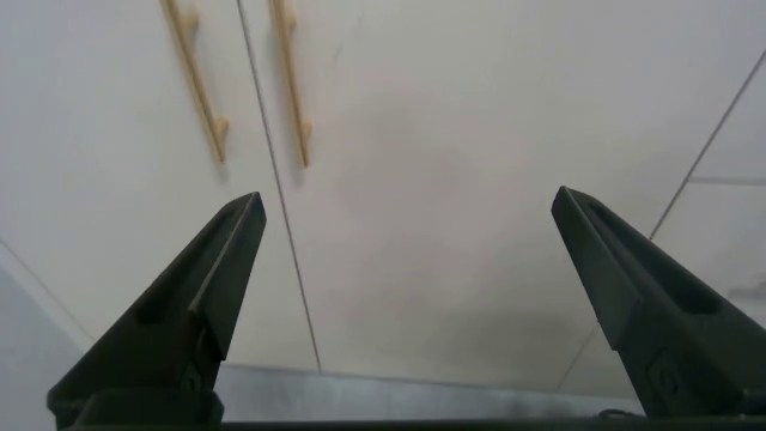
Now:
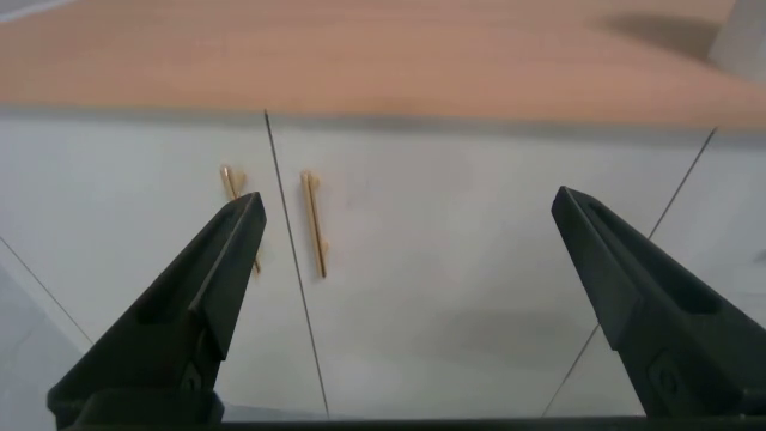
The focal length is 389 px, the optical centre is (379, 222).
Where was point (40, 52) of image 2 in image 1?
out of view
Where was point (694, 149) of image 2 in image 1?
out of view
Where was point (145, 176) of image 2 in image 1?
[63, 21]
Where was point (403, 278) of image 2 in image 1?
[410, 179]
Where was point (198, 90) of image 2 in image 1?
out of view
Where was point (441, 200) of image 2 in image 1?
[462, 41]
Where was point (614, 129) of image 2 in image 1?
out of view
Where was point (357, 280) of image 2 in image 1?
[351, 186]
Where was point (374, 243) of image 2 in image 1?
[371, 123]
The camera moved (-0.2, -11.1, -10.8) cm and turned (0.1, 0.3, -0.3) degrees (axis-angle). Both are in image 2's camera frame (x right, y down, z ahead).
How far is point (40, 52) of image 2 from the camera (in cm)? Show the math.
Match in image 1: out of view, so can't triangulate
Estimated depth: about 42.5 cm
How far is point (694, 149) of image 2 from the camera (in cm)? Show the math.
Match in image 1: out of view, so can't triangulate
Estimated depth: about 32.8 cm
